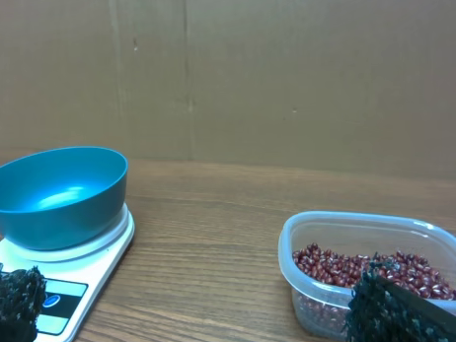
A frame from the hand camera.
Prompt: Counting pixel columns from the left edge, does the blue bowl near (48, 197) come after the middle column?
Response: no

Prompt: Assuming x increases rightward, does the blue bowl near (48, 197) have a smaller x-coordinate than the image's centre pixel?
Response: yes

